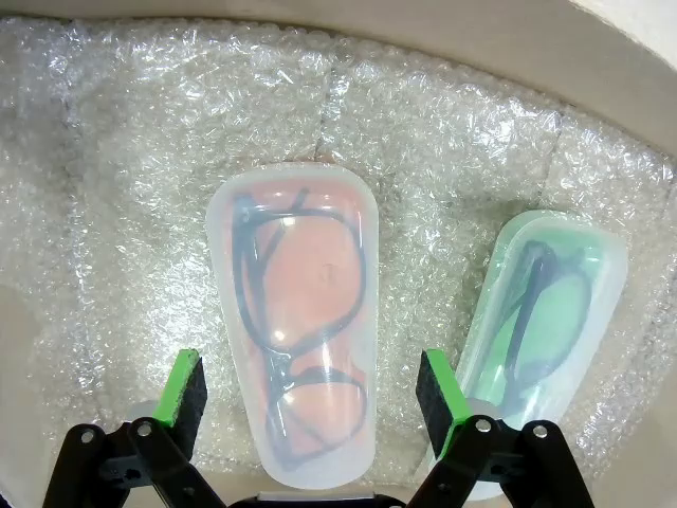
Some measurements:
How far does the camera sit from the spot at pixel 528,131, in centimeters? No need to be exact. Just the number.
14
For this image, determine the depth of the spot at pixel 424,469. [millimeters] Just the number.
217
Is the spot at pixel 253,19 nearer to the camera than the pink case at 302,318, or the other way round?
spot at pixel 253,19
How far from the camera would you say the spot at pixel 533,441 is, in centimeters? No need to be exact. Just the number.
8
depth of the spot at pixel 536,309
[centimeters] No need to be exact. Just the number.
15
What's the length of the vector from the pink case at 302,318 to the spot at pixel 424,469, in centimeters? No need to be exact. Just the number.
14
